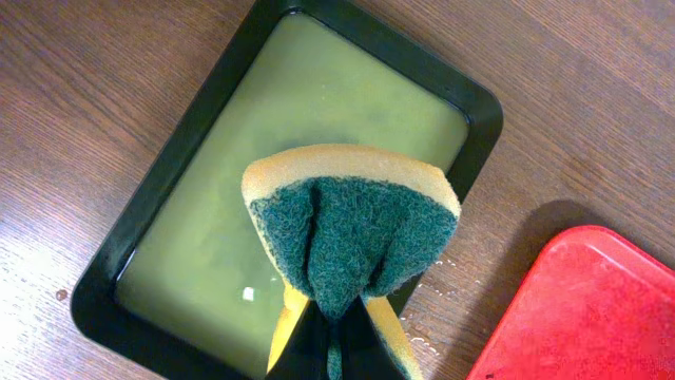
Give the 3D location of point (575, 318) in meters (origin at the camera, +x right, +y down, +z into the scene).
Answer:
(0.198, 0.106, 0.283)

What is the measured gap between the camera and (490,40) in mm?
286

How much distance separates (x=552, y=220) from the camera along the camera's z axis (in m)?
0.286

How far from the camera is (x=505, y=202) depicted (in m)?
0.282

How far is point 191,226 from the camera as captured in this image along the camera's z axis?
0.251 meters

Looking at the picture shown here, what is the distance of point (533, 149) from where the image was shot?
286mm

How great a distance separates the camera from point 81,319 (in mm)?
210

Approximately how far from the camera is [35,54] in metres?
0.248

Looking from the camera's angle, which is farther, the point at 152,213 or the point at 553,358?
the point at 553,358

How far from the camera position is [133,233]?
233mm

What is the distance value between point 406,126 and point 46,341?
30.9 centimetres

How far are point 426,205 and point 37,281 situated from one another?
294 mm

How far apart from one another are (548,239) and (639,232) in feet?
0.282

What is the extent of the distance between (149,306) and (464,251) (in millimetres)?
244

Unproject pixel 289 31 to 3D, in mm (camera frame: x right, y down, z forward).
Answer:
(-38, -124, 265)

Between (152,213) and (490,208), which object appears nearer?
(152,213)
